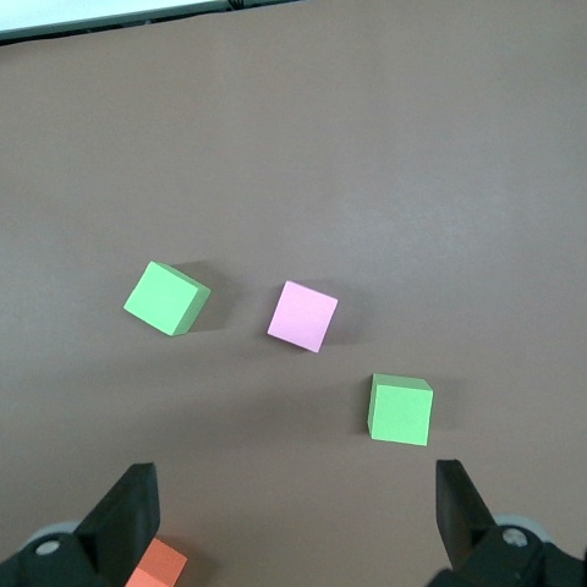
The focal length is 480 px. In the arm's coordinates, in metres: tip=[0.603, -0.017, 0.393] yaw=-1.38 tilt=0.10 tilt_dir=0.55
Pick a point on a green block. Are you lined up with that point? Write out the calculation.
Green block: pixel (168, 299)
Spot straight below the gripper: (329, 339)
Gap right in the image ≈ -0.170 m
Gap up in the image ≈ 0.051 m
Image right, in the arm's axes = (cos(yaw), sin(yaw)) = (cos(-1.38), sin(-1.38)) = (0.190, -0.982)
Image up, in the arm's axes = (-sin(yaw), cos(yaw)) = (0.982, 0.190)
Move = gap right × image right + gap up × image up = -0.170 × (0.190, -0.982) + 0.051 × (0.982, 0.190) = (0.018, 0.177) m
Goal = tip + move = (0.603, -0.017) + (0.018, 0.177) = (0.621, 0.160) m
Length of the move = √(0.018² + 0.177²) = 0.178 m
Lined up (within 0.02 m)? 0.178 ≥ 0.02, so no
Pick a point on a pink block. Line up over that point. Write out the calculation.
Pink block: pixel (303, 312)
Spot straight below the gripper: (329, 339)
Gap right in the image ≈ -0.026 m
Gap up in the image ≈ 0.036 m
Image right, in the arm's axes = (cos(yaw), sin(yaw)) = (cos(-1.38), sin(-1.38)) = (0.190, -0.982)
Image up, in the arm's axes = (-sin(yaw), cos(yaw)) = (0.982, 0.190)
Move = gap right × image right + gap up × image up = -0.026 × (0.190, -0.982) + 0.036 × (0.982, 0.190) = (0.030, 0.032) m
Goal = tip + move = (0.603, -0.017) + (0.030, 0.032) = (0.633, 0.015) m
Length of the move = √(0.030² + 0.032²) = 0.044 m
Lined up before moving (within 0.02 m)? 0.044 ≥ 0.02, so no
